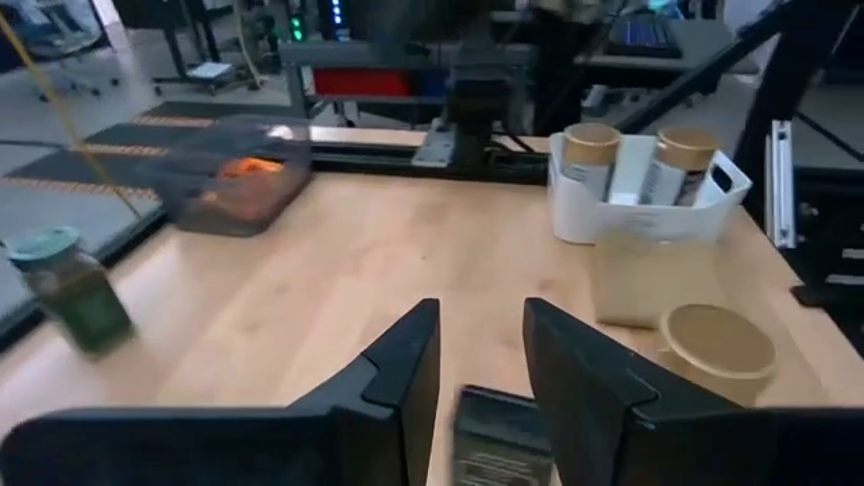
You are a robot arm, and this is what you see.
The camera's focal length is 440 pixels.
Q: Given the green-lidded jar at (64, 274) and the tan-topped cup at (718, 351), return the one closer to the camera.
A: tan-topped cup
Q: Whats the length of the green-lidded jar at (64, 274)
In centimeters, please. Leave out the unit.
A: 10.8
